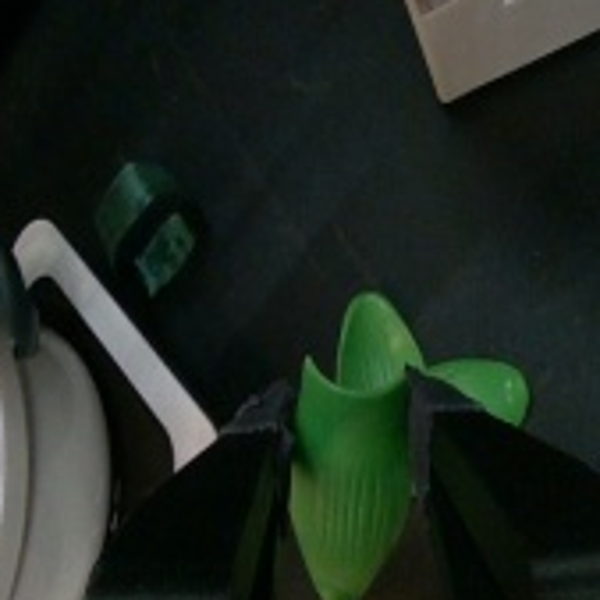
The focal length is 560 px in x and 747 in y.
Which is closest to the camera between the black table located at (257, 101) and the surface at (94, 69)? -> the black table located at (257, 101)
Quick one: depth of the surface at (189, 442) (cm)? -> about 20.9 centimetres
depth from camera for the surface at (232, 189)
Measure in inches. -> about 9.7 inches
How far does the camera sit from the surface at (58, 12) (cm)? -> about 31.0 centimetres
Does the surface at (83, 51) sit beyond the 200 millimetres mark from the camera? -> yes
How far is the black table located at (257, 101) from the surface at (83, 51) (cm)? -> about 11.1 centimetres
